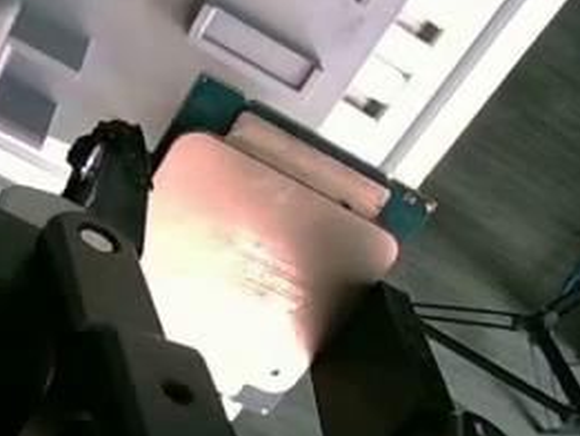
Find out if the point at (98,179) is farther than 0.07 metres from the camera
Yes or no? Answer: yes
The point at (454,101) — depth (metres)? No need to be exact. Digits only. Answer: 0.41
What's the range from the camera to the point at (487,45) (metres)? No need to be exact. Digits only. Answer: 0.40
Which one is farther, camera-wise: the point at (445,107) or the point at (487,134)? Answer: point at (487,134)
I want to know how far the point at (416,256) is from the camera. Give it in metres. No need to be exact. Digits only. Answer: 1.46
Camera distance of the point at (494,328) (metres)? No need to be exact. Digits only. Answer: 1.43
